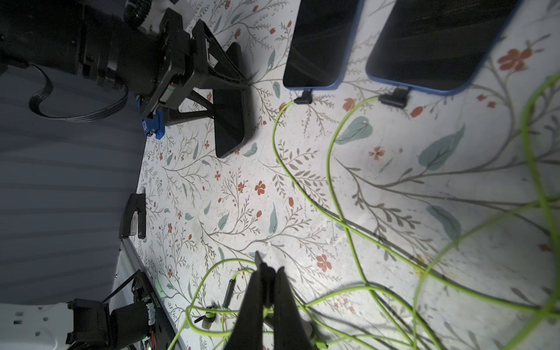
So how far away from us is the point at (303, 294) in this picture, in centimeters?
18.9 cm
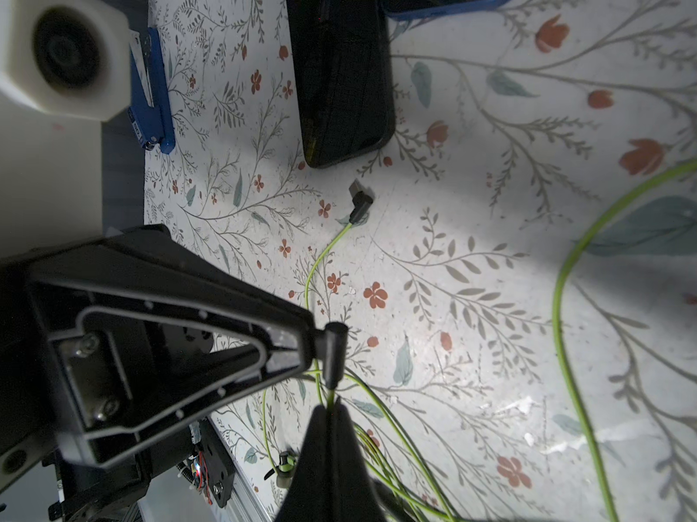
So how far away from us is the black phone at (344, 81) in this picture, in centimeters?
17.6 cm
